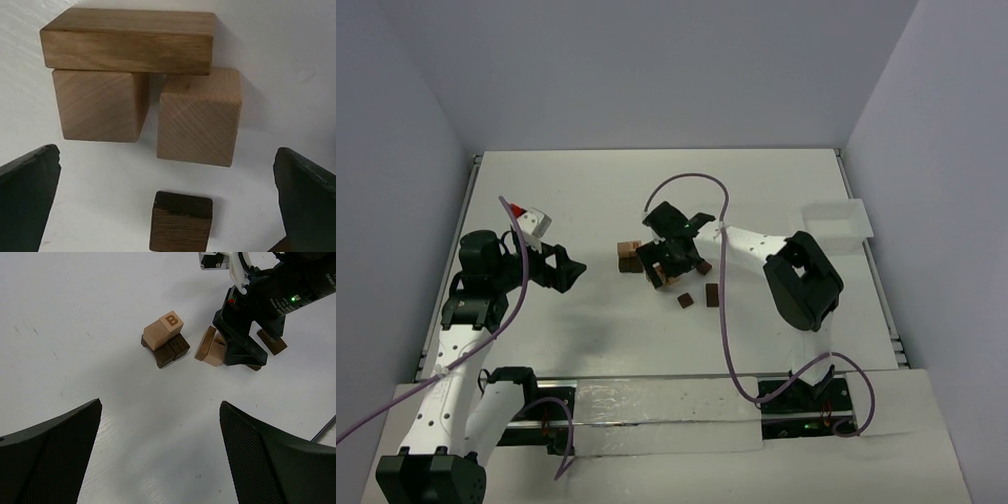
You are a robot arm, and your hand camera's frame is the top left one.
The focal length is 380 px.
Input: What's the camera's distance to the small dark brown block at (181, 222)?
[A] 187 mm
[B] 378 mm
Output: A
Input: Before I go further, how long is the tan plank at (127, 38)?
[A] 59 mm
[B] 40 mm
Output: A
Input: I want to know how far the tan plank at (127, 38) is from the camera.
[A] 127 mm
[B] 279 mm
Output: A
